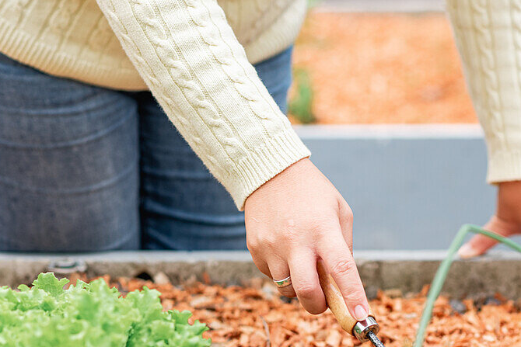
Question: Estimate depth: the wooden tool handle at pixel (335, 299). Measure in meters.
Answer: 1.005 meters

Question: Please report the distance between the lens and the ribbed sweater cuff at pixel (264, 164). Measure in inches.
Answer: 39.2 inches

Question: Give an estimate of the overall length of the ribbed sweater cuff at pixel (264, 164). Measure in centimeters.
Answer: 7.8 centimeters

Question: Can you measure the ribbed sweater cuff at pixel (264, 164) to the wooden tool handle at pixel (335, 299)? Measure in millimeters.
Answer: 134 millimeters

